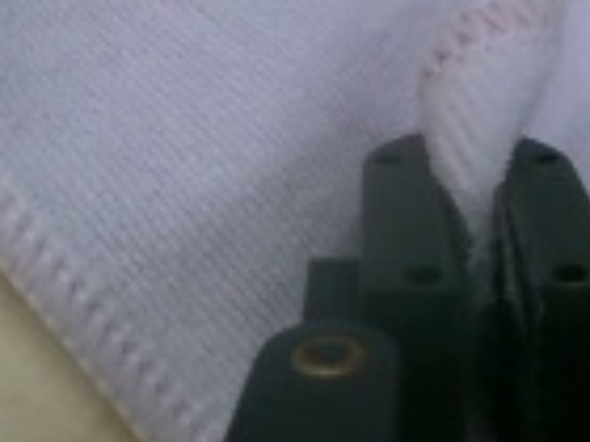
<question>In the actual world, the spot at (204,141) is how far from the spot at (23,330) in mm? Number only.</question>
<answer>28</answer>
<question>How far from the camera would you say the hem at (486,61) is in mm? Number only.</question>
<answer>108</answer>
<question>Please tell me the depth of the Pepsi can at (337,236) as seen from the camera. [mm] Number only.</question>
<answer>not in this picture</answer>
